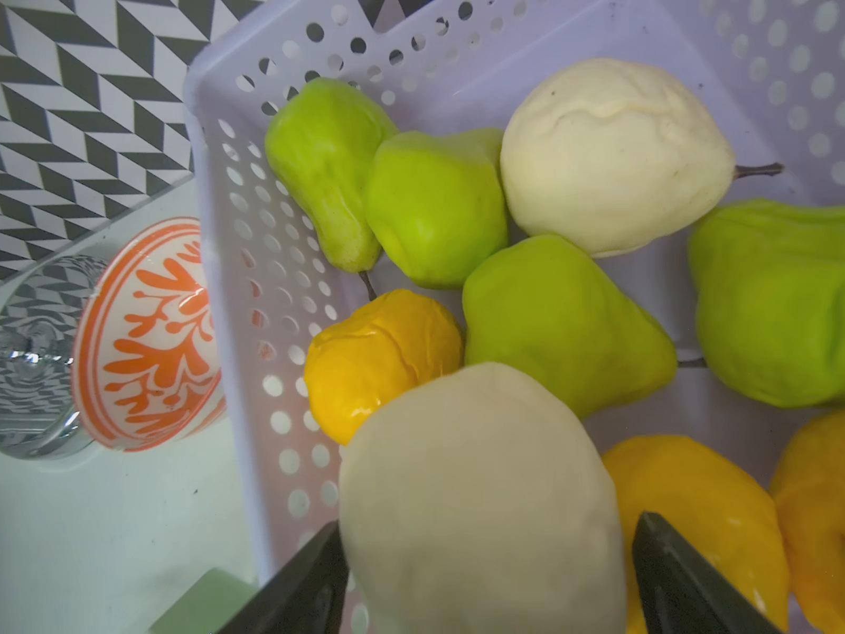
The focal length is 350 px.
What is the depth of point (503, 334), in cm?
12.2
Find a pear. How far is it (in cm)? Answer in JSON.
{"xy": [825, 287], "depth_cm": 10.3}
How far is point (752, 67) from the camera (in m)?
0.159
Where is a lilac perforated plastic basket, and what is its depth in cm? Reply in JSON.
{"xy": [821, 82], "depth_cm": 13.4}
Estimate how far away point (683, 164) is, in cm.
12.2
